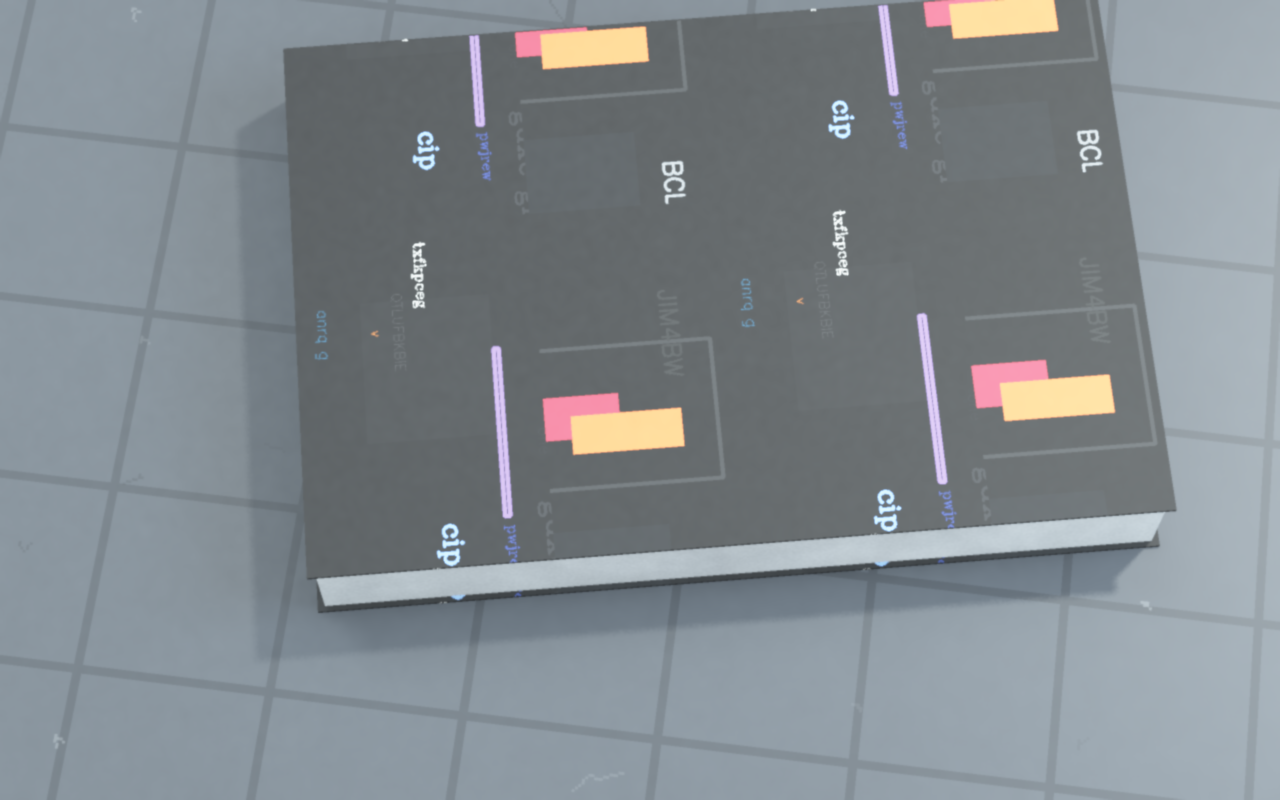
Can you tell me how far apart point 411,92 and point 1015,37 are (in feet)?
0.536

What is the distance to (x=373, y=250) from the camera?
2.671 ft

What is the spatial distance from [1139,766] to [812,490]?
0.110 m

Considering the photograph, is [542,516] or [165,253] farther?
[165,253]

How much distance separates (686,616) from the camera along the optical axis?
31.79 inches

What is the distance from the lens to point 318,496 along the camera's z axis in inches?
31.06

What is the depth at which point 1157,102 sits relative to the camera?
0.862 meters

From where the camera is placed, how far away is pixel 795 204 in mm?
819

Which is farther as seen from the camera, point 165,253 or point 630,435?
point 165,253

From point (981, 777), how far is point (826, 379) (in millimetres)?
109

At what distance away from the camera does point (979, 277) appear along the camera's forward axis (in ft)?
2.660

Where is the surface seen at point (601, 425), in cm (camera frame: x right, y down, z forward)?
(-1.0, 0.7, 79.6)

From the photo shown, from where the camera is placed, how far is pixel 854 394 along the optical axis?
79.9 cm

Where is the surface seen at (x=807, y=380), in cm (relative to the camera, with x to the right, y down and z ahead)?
(4.3, -0.5, 80.0)

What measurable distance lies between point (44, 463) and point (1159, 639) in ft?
0.975

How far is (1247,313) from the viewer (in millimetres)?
838

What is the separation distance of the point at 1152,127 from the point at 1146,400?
9.8 centimetres

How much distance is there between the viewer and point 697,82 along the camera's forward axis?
2.730ft

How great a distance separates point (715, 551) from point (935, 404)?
0.068m

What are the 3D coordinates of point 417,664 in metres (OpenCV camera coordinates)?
(-0.058, 0.069, 0.803)
